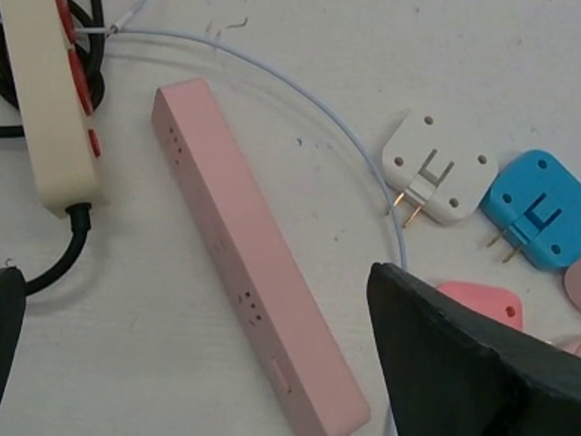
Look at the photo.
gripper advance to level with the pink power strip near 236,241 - 9 cm
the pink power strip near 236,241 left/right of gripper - right
